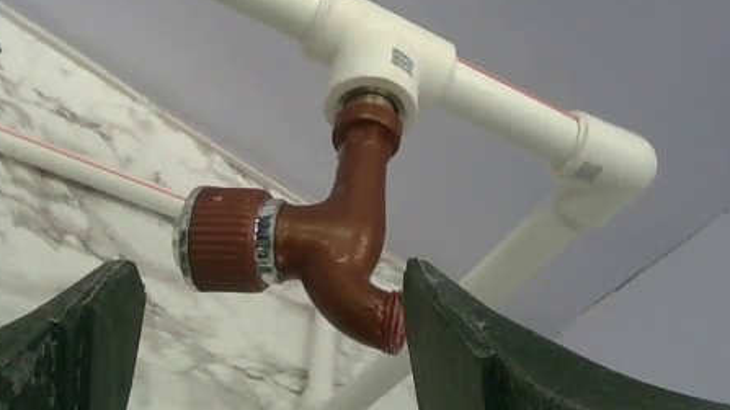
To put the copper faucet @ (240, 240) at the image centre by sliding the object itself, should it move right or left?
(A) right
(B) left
A
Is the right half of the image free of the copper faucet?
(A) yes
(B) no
A
